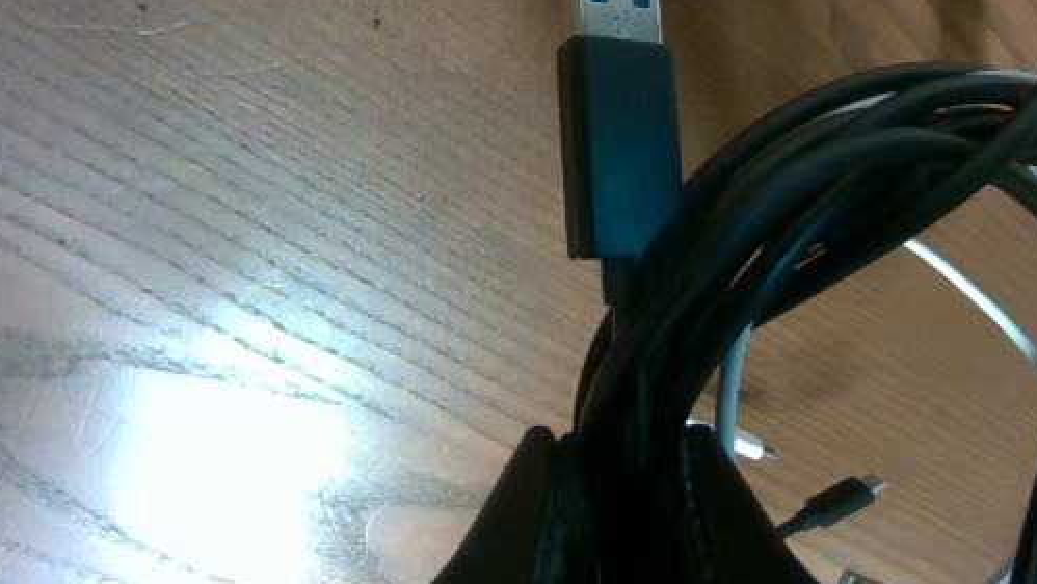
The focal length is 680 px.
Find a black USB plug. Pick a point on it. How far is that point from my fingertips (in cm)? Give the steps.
Where the fingertips would meet: at (615, 472), depth ~ 9.5 cm
Black USB plug: at (614, 59), depth ~ 9.6 cm
Forward = object depth - fingertip depth = 9.6 - 9.5 = 0.1 cm
Right of the fingertips ~ 0.0 cm
Down from the fingertips ~ -5.8 cm
Total distance = sqrt(forward**2 + right**2 + down**2) = sqrt(0.1**2 + 0.0**2 + (-5.8)**2) = 5.8 cm
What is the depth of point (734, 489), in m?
0.076
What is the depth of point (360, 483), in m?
0.224
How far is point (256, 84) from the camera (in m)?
0.183
